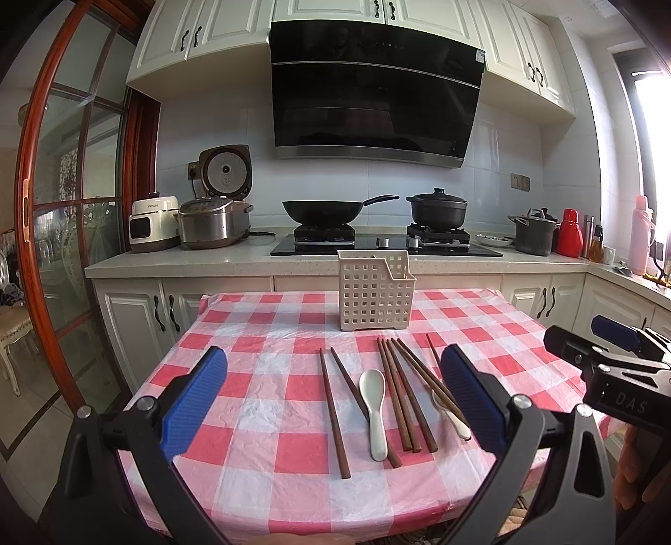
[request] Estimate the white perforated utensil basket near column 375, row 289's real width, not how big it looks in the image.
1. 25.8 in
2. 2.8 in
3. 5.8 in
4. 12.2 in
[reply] 3
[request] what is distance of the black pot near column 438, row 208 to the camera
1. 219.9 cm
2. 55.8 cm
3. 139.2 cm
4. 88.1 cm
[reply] 4
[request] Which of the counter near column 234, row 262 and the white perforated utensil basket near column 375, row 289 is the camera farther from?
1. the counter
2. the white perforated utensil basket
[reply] 1
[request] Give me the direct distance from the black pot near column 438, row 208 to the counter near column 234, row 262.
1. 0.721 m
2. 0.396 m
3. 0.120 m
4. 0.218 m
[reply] 1
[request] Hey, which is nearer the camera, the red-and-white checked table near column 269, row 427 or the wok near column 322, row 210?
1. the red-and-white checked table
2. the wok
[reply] 1
